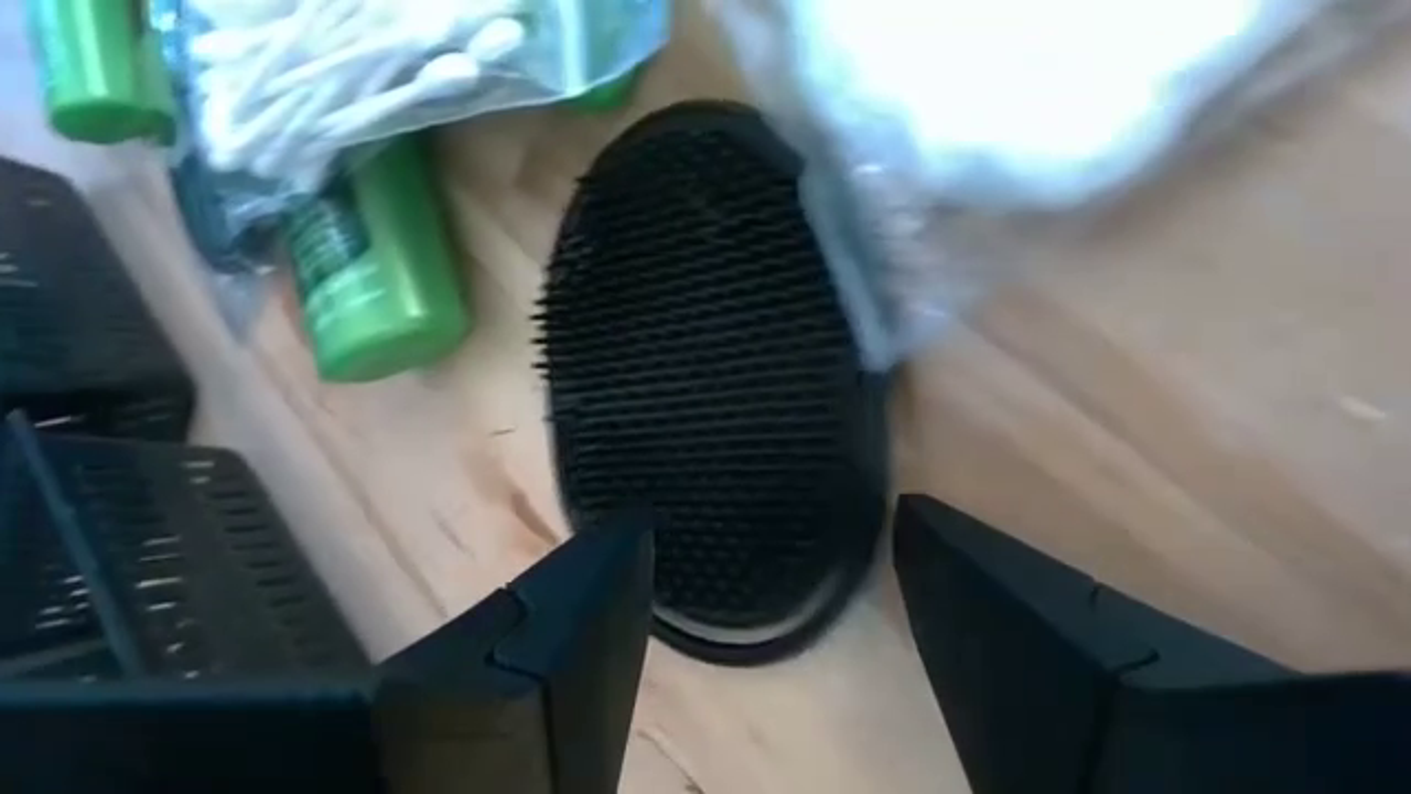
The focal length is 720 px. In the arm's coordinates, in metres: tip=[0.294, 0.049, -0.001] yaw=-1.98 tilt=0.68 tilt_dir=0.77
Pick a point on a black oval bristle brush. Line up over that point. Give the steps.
Black oval bristle brush: at (706, 376)
Spot straight below the gripper: (804, 512)
Error right in the picture ≈ -0.019 m
Error up in the picture ≈ 0.021 m
Picture right, in the arm's axes = (cos(yaw), sin(yaw)) = (cos(-1.98), sin(-1.98)) = (-0.398, -0.917)
Picture up, in the arm's axes = (-sin(yaw), cos(yaw)) = (0.917, -0.398)
Move = error right × picture right + error up × picture up = -0.019 × (-0.398, -0.917) + 0.021 × (0.917, -0.398) = (0.027, 0.009) m
Goal = tip + move = (0.294, 0.049) + (0.027, 0.009) = (0.321, 0.058) m
Length of the move = √(0.027² + 0.009²) = 0.028 m
Lined up before the move (within 0.02 m)? 0.028 ≥ 0.02, so no
